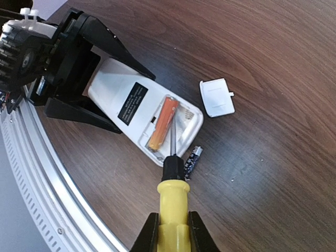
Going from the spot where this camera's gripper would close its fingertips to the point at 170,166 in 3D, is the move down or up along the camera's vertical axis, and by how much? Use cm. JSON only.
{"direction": "up", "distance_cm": 3.0}

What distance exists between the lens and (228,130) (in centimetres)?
20.5

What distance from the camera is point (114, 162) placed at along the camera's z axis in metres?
0.221

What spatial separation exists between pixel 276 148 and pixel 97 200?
238 mm

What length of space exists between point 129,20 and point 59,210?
0.356 metres

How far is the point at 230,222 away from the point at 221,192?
39mm

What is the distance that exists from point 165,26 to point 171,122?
8.57 inches

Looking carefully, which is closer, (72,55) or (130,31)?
(72,55)

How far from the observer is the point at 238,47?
23.6cm

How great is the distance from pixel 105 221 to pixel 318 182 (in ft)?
0.917

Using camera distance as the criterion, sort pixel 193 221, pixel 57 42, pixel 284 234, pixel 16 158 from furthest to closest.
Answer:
pixel 16 158 > pixel 284 234 > pixel 57 42 > pixel 193 221

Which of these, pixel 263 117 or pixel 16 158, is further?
pixel 16 158

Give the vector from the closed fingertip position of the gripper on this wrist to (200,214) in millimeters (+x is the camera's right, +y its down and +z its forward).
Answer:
(33, 47, 91)

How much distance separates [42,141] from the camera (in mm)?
260

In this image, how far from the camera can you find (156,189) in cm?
20.1

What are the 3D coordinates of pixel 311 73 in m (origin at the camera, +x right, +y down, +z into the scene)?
(0.212, -0.078, 0.202)

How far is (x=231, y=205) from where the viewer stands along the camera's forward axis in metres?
0.180

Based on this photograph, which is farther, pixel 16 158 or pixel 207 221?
pixel 16 158

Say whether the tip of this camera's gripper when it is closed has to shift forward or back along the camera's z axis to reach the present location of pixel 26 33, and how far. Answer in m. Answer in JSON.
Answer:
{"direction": "back", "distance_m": 0.028}

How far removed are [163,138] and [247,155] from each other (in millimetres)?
112

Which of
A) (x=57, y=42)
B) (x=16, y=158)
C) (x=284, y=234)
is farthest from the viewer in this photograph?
(x=16, y=158)

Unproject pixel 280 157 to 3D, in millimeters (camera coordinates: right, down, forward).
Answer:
(130, 39, 183)

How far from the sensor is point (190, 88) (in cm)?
23.1

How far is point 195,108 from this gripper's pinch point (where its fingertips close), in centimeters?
7.9

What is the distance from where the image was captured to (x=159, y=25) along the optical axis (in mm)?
279

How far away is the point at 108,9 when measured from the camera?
1.093 ft

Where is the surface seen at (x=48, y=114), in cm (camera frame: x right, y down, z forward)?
(-11.1, -1.0, 13.7)
